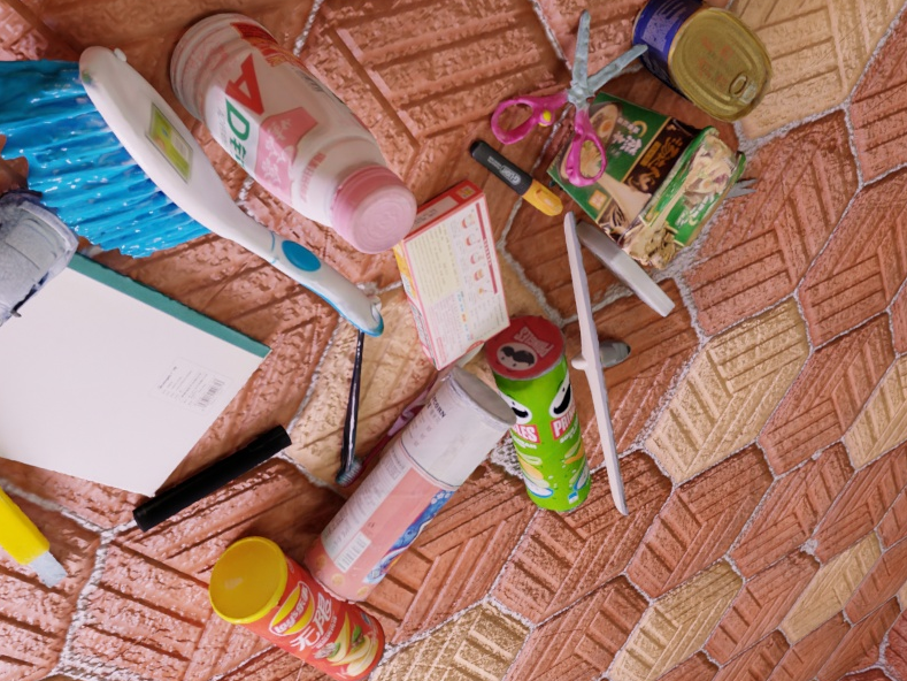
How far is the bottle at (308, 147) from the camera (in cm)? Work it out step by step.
Opposite edges: (184, 32), (403, 239)
Actual size parallel to the image plane ≈ 16.4 cm
Apparent size = √((403 - 184)² + (239 - 32)²) = 301 px
Focal length ≈ 1050 px
Distance from the camera = focal length × actual size / apparent size = 1050 × 16.4 / 301 = 57.2 cm
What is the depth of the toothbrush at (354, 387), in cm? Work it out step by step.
Opposite edges: (374, 286), (341, 485)
Actual size parallel to the image plane ≈ 16.5 cm
Apparent size = √((374 - 341)² + (485 - 286)²) = 202 px
Distance from the camera = focal length × actual size / apparent size = 1050 × 16.5 / 202 = 85.8 cm
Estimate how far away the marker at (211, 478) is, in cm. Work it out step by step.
Opposite edges: (135, 521), (287, 434)
Actual size parallel to the image plane ≈ 13.6 cm
Apparent size = √((287 - 135)² + (521 - 434)²) = 175 px
Distance from the camera = focal length × actual size / apparent size = 1050 × 13.6 / 175 = 81.6 cm
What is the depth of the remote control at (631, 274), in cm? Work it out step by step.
Opposite edges: (577, 223), (672, 311)
Actual size parallel to the image plane ≈ 11.7 cm
Apparent size = √((672 - 577)² + (311 - 223)²) = 129 px
Distance from the camera = focal length × actual size / apparent size = 1050 × 11.7 / 129 = 95.2 cm
